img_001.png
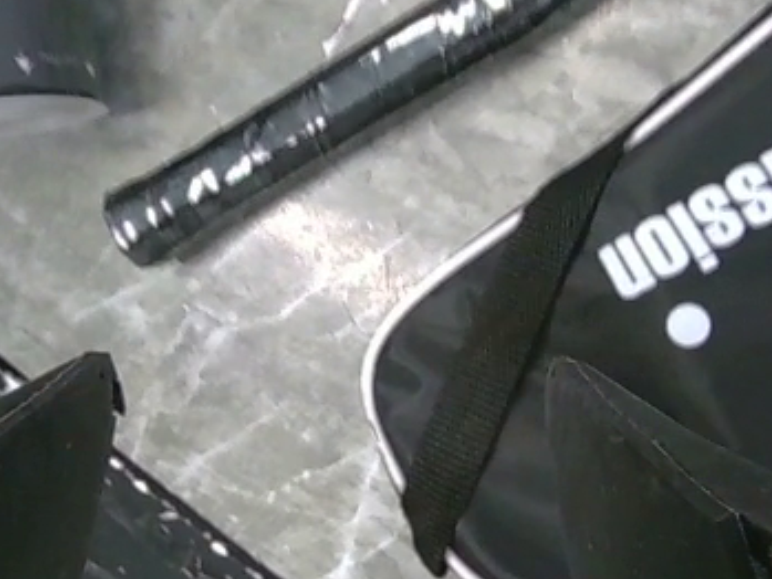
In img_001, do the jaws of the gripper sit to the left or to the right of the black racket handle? Right.
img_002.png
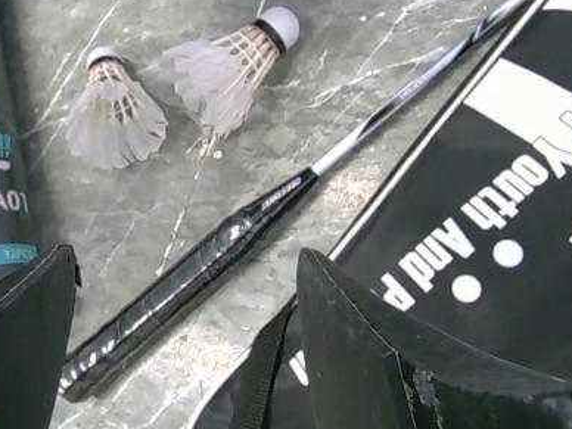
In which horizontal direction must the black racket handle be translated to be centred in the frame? Right.
